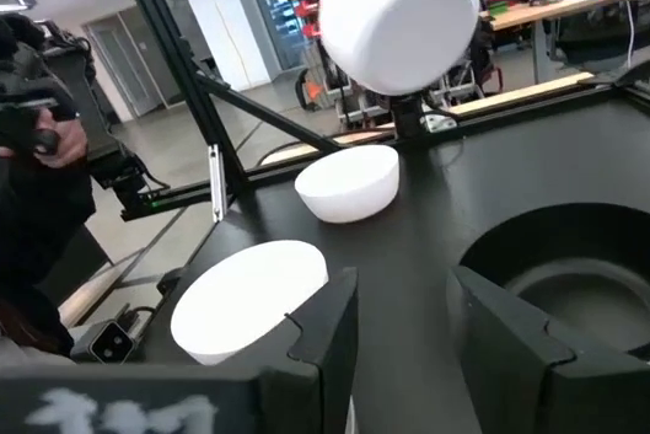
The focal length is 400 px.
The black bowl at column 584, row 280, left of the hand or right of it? Right for the black bowl at column 584, row 280.
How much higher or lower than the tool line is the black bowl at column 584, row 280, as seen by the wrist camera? You need 125 mm down.
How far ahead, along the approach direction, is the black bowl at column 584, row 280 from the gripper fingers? About 214 mm along the axis.
